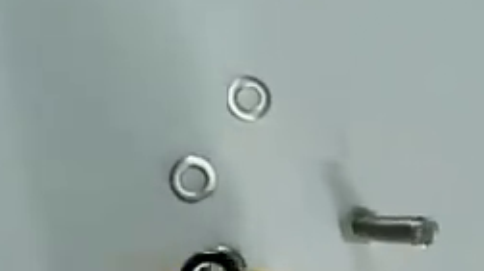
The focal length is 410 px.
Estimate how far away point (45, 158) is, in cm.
17.2
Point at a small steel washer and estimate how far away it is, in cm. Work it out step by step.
Position in the image: (193, 164)
Endpoints: (173, 191), (211, 166)
Span in the image = sqrt((211 - 173)^2 + (191 - 166)^2) = 45 px
Physical span ≈ 1.9 cm
Depth = focal length * physical span / span in the image = 410 * 1.9 / 45 = 17.3 cm
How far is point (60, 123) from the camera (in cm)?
17.6
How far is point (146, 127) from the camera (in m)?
0.17
